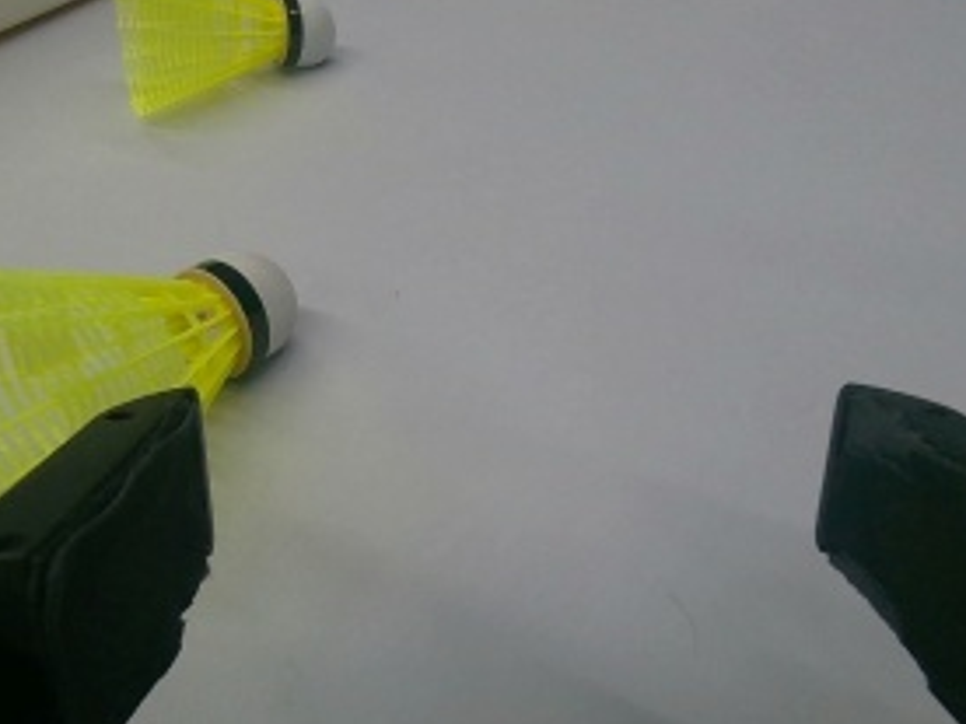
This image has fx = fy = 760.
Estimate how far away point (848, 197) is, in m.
0.219
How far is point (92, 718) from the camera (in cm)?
6.6
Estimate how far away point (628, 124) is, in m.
0.257
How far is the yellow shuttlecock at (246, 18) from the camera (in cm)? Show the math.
Physical size ~ 7.5 cm
Edges: (124, 36), (325, 7)
Size in pixels = sqrt((325 - 124)**2 + (36 - 7)**2) = 203 px
Distance = focal length * physical size / size in pixels = 760 * 7.5 / 203 = 28.1 cm
